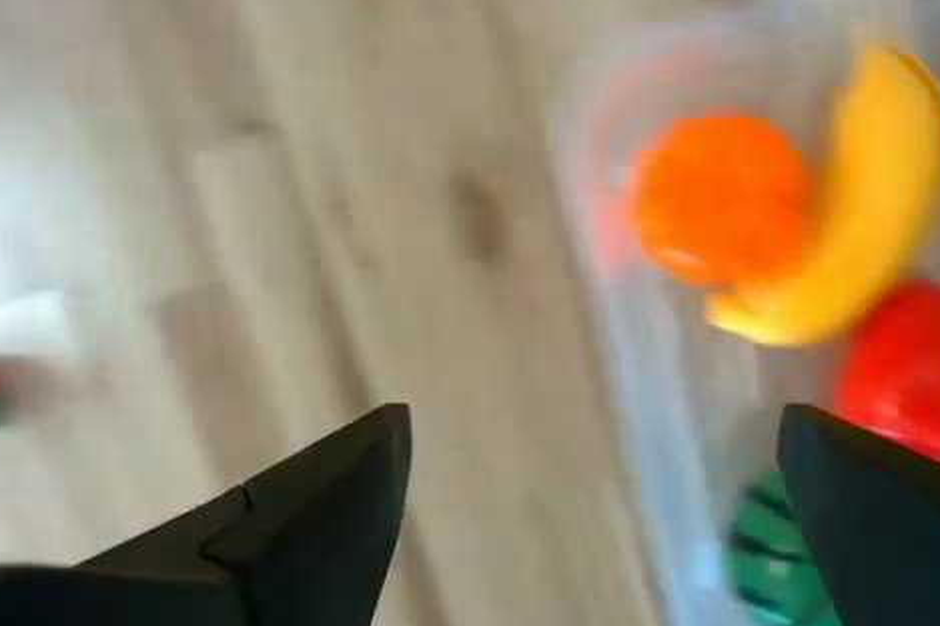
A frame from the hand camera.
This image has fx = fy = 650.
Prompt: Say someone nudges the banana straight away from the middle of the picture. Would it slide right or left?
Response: Right

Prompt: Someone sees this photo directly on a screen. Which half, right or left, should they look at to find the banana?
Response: Right

